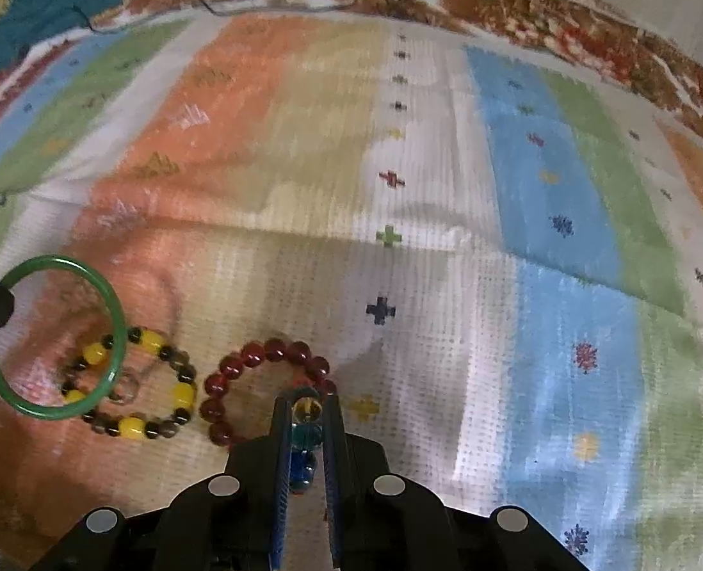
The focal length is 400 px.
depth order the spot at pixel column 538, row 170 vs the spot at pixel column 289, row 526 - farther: The spot at pixel column 538, row 170
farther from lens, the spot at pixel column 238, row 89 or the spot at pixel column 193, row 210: The spot at pixel column 238, row 89
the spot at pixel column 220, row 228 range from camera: 250 mm
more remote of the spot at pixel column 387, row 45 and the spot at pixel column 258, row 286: The spot at pixel column 387, row 45
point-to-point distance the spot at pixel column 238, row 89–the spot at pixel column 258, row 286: 234 mm
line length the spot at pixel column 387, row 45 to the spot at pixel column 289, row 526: 493 mm
